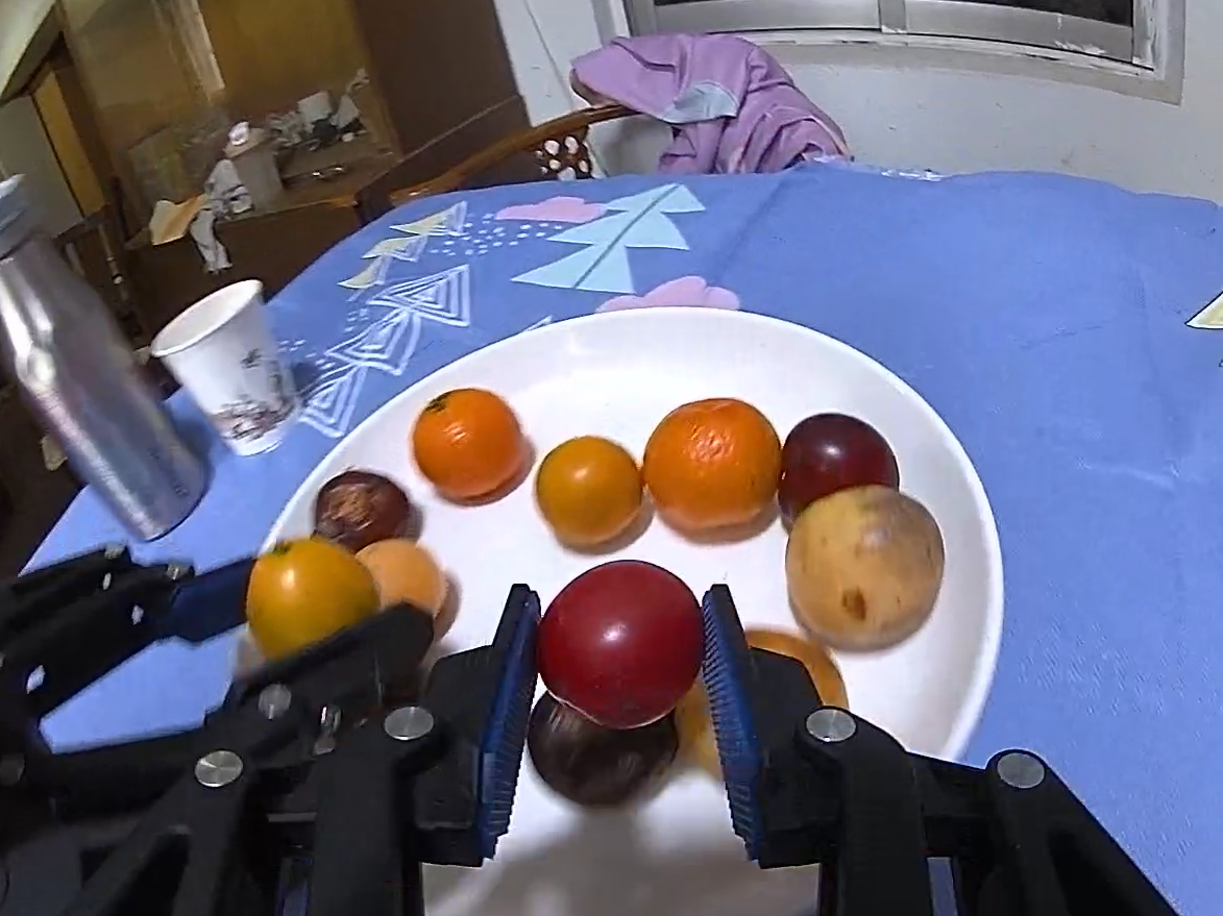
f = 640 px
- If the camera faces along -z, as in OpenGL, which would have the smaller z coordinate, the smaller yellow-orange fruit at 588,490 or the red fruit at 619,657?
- the smaller yellow-orange fruit
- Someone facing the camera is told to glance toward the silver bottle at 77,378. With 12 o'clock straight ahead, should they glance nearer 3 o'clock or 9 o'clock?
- 3 o'clock
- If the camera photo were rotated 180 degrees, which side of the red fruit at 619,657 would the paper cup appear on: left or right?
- right
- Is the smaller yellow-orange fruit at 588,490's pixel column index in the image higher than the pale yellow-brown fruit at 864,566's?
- no
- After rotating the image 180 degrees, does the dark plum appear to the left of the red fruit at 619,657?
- yes
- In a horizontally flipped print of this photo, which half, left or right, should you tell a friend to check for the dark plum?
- left
